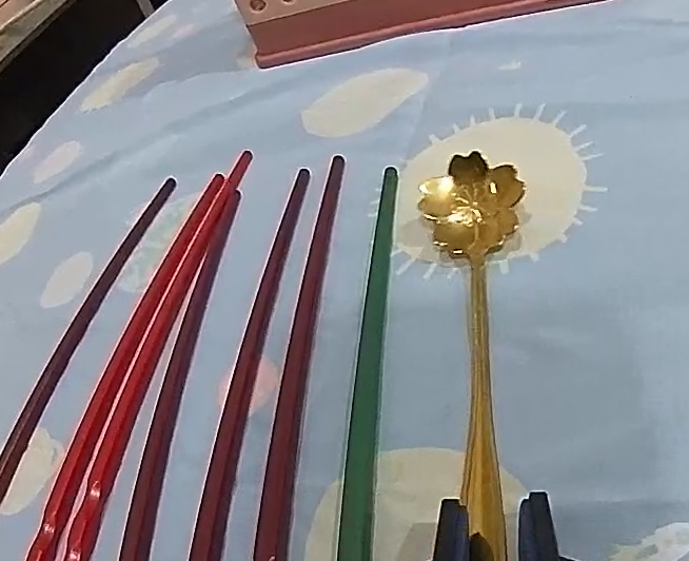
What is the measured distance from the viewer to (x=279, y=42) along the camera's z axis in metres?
0.316

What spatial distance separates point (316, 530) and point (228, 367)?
0.201 feet

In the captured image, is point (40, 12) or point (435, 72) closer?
point (435, 72)

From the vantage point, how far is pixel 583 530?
0.373 feet

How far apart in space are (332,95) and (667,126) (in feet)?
0.461

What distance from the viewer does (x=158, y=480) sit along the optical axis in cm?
16.7

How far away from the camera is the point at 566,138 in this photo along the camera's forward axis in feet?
0.627

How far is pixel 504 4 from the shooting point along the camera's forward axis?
0.878 ft

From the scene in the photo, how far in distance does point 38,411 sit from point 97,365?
0.030 meters

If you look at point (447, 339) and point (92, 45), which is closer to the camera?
point (447, 339)

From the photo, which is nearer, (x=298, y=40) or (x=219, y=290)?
(x=219, y=290)

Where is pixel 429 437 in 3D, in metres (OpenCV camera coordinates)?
(0.019, 0.035, 0.143)

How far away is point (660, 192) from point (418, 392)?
0.280 ft

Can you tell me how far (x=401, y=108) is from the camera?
0.786ft

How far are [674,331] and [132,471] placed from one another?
0.483ft

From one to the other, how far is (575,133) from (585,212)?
3.7cm

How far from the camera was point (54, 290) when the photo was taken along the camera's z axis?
262 millimetres

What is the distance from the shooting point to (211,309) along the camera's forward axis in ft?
0.674

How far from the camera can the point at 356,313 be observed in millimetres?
177

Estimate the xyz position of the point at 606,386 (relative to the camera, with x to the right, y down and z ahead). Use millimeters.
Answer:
(56, 23, 132)

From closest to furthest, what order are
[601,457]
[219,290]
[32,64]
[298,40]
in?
[601,457]
[219,290]
[298,40]
[32,64]

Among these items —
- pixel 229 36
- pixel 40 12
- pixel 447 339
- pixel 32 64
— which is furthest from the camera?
pixel 32 64

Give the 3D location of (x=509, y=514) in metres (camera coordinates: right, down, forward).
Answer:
(0.032, 0.047, 0.123)
